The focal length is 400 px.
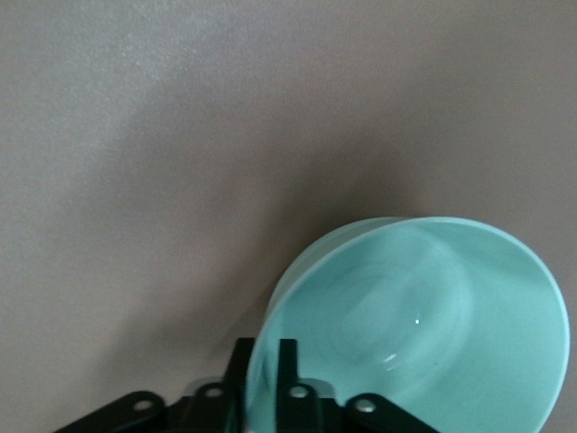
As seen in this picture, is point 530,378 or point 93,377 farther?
point 93,377

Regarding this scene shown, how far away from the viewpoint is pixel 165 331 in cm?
16.6

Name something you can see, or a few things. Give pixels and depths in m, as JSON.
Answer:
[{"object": "bowl", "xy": [421, 322], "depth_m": 0.173}]

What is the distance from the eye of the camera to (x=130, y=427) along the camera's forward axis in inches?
4.03

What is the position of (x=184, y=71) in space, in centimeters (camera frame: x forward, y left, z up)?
(14.2, 3.8, 5.2)

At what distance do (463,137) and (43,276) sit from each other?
0.178 m

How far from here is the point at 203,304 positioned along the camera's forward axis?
0.166 metres

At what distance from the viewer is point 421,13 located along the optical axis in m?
0.150

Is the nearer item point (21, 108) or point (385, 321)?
point (21, 108)

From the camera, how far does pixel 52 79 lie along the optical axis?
137 millimetres

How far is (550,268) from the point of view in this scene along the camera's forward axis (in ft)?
0.617

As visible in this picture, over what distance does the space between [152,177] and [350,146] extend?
78mm

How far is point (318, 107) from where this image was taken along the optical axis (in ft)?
0.502

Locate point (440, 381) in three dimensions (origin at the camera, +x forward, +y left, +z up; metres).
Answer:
(0.167, -0.065, -0.070)

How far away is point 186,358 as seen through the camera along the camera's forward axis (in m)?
0.171

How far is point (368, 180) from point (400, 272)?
41mm
